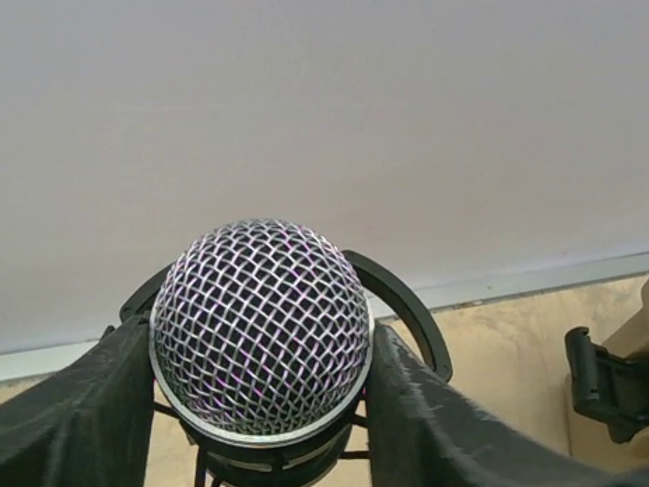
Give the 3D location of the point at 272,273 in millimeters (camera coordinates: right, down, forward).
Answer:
(-10, 6, 118)

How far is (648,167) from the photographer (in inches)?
20.41

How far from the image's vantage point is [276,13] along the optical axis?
0.282 m

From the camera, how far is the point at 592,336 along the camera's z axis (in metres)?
0.583

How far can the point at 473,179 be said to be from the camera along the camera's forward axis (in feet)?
1.473

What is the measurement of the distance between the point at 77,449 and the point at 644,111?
47.0cm

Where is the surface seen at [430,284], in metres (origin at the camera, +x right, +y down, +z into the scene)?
(0.099, 0.039, 0.577)

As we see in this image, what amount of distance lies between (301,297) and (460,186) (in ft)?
1.162

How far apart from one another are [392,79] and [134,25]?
14.4 centimetres

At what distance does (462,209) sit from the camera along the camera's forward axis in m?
0.478

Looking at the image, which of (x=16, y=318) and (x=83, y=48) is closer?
(x=83, y=48)

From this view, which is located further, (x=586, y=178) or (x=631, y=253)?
(x=631, y=253)

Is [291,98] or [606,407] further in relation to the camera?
[606,407]

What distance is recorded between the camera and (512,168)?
45.3cm

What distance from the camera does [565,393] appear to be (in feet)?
1.761

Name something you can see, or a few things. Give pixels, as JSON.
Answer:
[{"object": "black shock mount", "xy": [413, 316]}]

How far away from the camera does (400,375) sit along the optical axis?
107 millimetres

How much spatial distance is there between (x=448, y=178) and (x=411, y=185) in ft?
0.091
